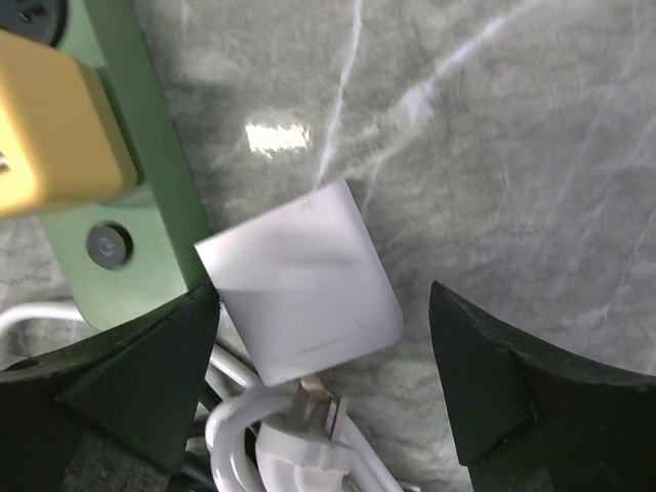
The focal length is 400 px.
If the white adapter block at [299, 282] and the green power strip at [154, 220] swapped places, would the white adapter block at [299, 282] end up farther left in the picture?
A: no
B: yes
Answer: B
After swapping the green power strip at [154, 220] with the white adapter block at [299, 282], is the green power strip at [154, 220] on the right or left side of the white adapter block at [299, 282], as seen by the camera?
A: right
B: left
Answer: A
